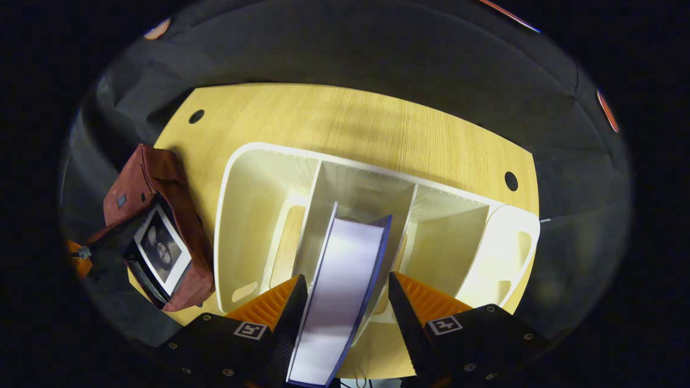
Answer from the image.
How far are the spot at pixel (496, 125) and the tabletop seen at (376, 122) from each other?
A. 11.6cm
B. 18.4cm
C. 7.3cm
D. 29.1cm
D
Does the gap between the lens and the tabletop seen at (376, 122) exceed 48cm?
A. No
B. Yes
A
From this vantage point, how far off is the spot at pixel (198, 298)?
A. 49.1cm
B. 25.1cm
B
I want to know how far the spot at pixel (497, 194) is from the camera.
A. 19.5cm
B. 33.0cm
B
how far away is the spot at pixel (312, 80) from the camera in this shot
A. 71.3cm
B. 137.7cm
C. 37.0cm
C
